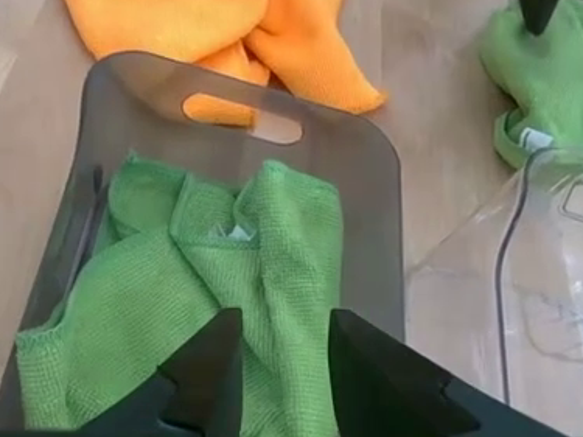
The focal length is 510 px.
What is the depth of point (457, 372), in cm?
28.3
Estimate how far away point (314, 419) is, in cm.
18.2
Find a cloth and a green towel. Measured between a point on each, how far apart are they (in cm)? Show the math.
Cloth: pixel (230, 14), depth ≈ 30.0 cm
Green towel: pixel (261, 269), depth ≈ 19.6 cm
Gap in the image plane ≈ 14.7 cm
Depth gap = 30.0 − 19.6 = 10.4 cm
Total distance = √(gap in the image plane² + depth gap²) = √(14.7² + 10.4²) = 18.0 cm
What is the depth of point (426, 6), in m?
0.42
